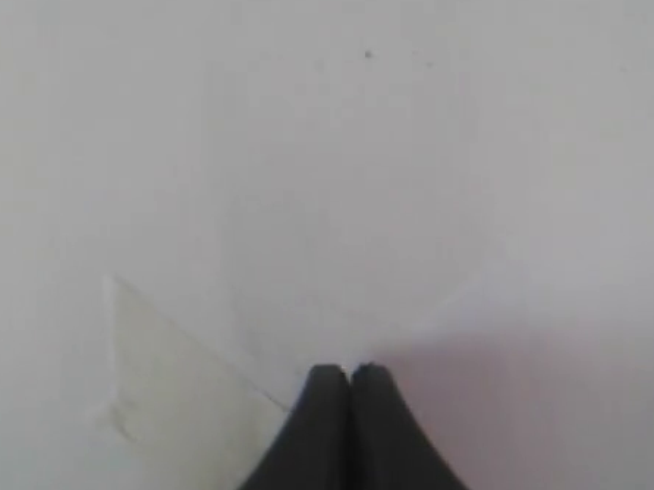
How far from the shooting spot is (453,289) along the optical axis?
132 millimetres

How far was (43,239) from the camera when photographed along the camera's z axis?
11.2cm

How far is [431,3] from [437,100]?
1.9cm

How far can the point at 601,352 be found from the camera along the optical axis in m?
0.140

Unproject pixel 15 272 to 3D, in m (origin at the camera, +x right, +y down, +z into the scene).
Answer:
(-0.047, 0.004, 0.110)

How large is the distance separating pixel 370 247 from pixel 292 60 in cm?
3.6

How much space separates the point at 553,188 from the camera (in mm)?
140

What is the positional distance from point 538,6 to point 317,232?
0.066m

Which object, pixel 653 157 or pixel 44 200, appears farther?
pixel 653 157

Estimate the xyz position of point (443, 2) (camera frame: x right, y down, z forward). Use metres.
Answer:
(0.022, -0.046, 0.137)

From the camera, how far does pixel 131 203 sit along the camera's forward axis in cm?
11.6

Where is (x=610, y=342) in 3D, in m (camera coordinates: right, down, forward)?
(0.055, 0.019, 0.141)

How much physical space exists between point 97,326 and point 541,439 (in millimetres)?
82

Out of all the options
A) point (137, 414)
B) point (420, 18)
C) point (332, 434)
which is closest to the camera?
point (332, 434)

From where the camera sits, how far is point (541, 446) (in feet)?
0.440

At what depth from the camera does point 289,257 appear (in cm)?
12.3

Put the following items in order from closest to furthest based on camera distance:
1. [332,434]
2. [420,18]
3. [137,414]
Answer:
[332,434]
[137,414]
[420,18]

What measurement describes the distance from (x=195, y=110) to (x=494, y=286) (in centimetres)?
6.3

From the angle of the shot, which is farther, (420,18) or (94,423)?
(420,18)

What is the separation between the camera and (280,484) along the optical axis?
8.1cm

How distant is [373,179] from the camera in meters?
0.129

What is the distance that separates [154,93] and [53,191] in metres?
0.023
